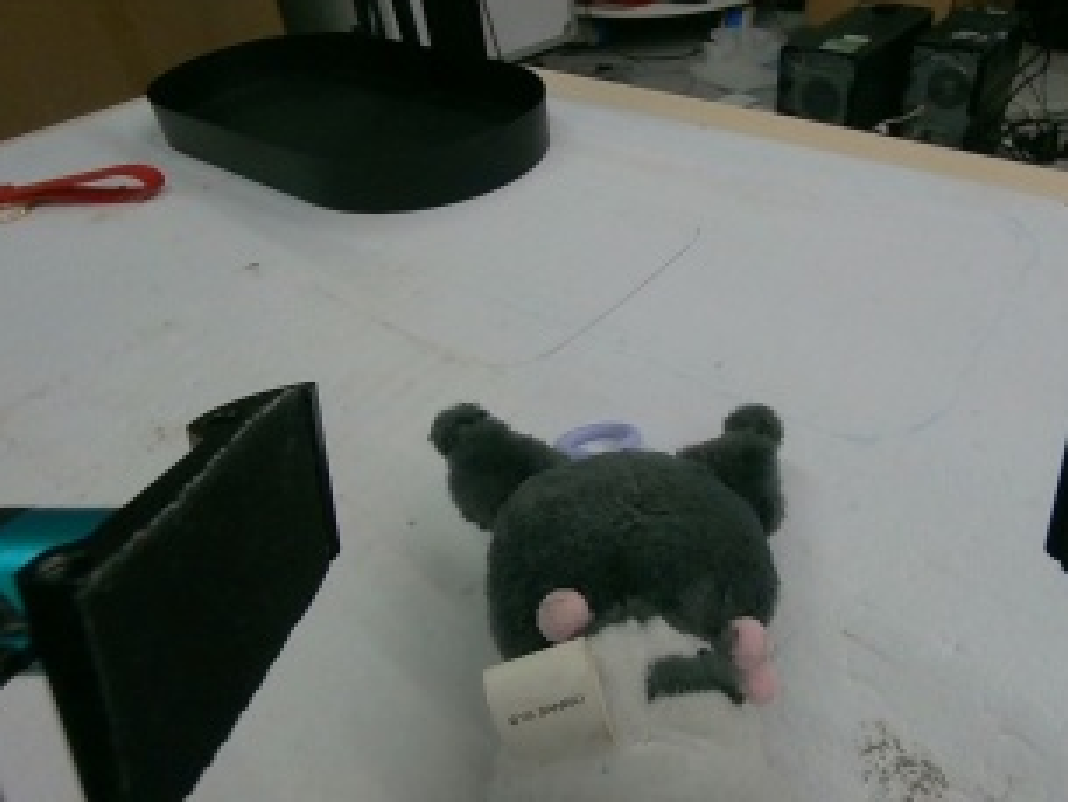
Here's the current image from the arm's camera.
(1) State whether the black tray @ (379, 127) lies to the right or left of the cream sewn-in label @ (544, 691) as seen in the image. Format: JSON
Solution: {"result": "left"}
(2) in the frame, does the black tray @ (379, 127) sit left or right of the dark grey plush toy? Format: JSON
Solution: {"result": "left"}
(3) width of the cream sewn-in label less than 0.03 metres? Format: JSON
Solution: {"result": true}
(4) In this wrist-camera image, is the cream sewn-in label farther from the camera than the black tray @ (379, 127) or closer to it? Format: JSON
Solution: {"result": "closer"}
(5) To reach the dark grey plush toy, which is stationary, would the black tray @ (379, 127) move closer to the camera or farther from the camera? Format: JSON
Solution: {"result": "closer"}
